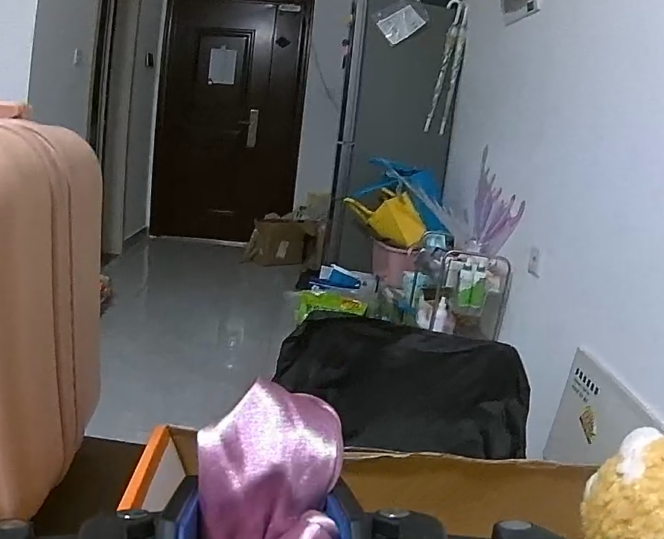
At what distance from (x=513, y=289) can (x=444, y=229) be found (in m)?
0.512

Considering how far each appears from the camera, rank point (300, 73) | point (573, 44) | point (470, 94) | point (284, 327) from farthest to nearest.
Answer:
point (300, 73)
point (284, 327)
point (470, 94)
point (573, 44)

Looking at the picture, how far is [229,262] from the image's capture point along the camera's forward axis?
3.982 meters

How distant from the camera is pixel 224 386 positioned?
7.047 ft

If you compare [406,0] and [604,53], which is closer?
[604,53]

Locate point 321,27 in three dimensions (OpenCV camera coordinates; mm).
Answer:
(-36, -1965, 4219)

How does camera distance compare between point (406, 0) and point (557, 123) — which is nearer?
point (557, 123)

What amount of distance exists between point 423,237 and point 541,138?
2.114 feet

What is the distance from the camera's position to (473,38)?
97.60 inches

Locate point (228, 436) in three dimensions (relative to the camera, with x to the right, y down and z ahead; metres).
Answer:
(-0.025, 0.040, 0.127)

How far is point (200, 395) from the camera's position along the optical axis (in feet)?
6.758

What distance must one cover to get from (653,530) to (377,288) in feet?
8.182

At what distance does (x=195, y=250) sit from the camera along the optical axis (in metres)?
4.246

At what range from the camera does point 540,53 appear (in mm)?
1723

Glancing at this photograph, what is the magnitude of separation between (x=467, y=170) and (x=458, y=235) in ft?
1.624

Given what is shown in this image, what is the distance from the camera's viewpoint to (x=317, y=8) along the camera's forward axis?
416.2cm

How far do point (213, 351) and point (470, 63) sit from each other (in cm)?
183.2

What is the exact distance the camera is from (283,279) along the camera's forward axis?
3.741 meters

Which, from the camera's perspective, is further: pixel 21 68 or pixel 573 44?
pixel 21 68

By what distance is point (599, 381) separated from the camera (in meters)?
1.185

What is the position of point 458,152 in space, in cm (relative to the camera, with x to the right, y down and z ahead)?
(61.6, -57.6, 263.5)

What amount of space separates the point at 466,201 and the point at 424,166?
0.453 metres

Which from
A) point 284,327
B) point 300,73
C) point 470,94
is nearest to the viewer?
point 470,94
